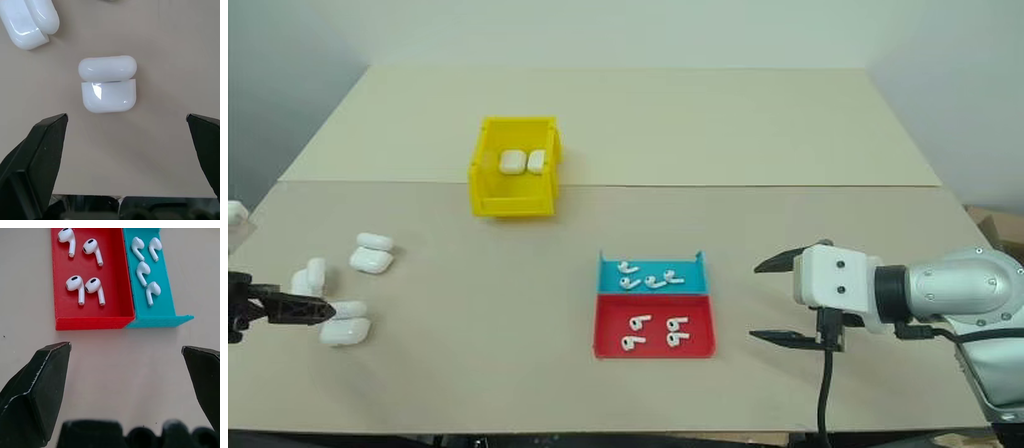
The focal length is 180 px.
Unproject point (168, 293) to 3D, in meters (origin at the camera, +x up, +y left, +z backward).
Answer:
(0.057, -0.075, -0.229)

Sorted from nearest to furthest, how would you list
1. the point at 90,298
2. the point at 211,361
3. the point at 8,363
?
the point at 211,361, the point at 8,363, the point at 90,298

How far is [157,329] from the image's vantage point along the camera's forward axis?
21.5 cm

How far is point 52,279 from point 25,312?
46mm

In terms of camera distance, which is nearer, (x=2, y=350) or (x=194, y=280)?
(x=2, y=350)

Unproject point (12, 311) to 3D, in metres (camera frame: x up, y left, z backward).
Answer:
(0.025, 0.092, -0.171)

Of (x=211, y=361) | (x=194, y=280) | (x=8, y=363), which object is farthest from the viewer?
(x=194, y=280)

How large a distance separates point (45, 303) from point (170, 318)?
0.129 meters

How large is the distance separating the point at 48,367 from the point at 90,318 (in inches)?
3.79

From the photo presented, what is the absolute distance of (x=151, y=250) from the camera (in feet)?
0.763

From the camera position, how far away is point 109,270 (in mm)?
211

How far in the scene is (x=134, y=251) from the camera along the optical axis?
0.740ft

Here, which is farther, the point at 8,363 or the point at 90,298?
the point at 90,298

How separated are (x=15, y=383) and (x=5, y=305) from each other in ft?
0.444

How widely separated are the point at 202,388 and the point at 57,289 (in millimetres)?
160

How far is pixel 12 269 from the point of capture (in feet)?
0.592

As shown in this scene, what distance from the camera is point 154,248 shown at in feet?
0.772

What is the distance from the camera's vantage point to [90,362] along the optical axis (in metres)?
0.181

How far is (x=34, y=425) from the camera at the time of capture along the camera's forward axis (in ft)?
0.212

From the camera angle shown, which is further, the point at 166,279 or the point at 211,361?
the point at 166,279

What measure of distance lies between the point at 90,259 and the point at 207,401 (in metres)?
0.185

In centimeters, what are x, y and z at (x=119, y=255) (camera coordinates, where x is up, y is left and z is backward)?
(9.3, -1.1, -20.3)

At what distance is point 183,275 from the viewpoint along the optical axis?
249mm
